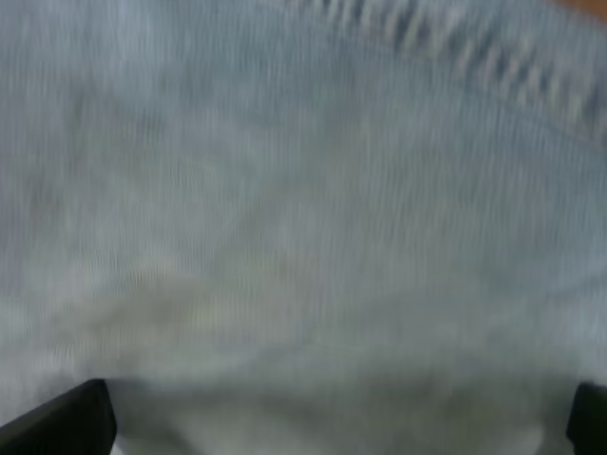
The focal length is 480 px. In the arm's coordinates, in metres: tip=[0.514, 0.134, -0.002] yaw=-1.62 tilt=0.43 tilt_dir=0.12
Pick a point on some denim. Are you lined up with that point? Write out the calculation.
Denim: at (335, 201)
Where the gripper would land: (355, 389)
Offset right in the image ≈ -0.005 m
Offset up in the image ≈ 0.041 m
Image right, in the arm's axes = (cos(yaw), sin(yaw)) = (cos(-1.62), sin(-1.62)) = (-0.049, -0.999)
Image up, in the arm's axes = (-sin(yaw), cos(yaw)) = (0.999, -0.049)
Move = offset right · image right + offset up · image up = -0.005 · (-0.049, -0.999) + 0.041 · (0.999, -0.049) = (0.041, 0.003) m
Goal = tip + move = (0.514, 0.134) + (0.041, 0.003) = (0.555, 0.137) m
Length of the move = √(0.041² + 0.003²) = 0.041 m
Lined up (within 0.02 m)? 0.041 ≥ 0.02, so no
